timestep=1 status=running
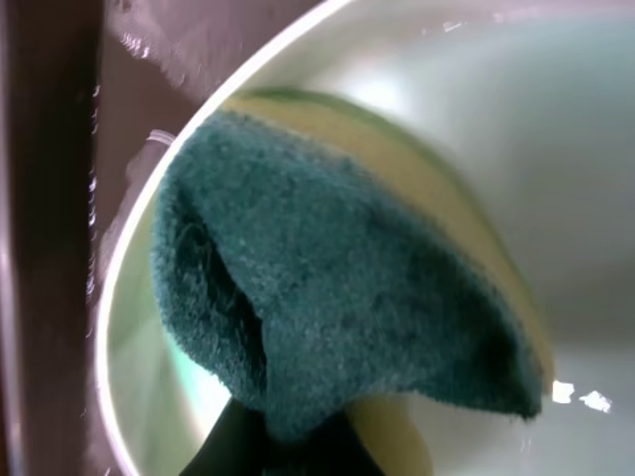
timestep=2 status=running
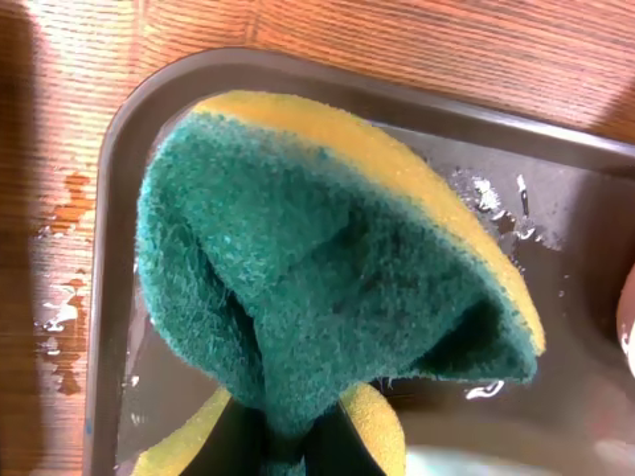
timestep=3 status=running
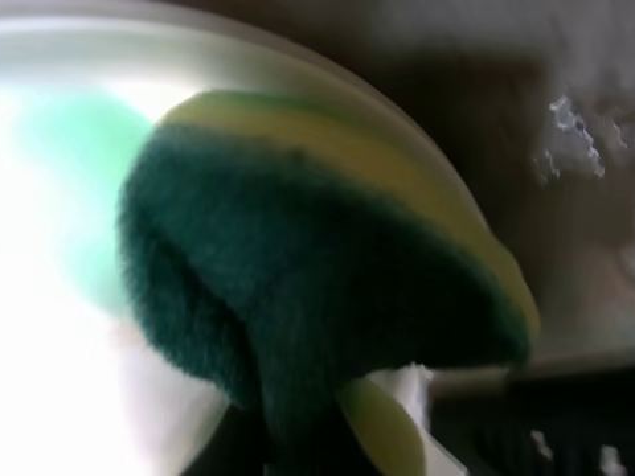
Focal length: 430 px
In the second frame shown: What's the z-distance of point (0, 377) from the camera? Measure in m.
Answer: That's 0.178 m.
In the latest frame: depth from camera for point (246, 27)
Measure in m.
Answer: About 0.085 m from the camera.
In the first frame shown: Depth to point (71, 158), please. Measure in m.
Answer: 0.091 m.
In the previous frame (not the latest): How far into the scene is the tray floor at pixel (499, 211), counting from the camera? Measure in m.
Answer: 0.196 m.
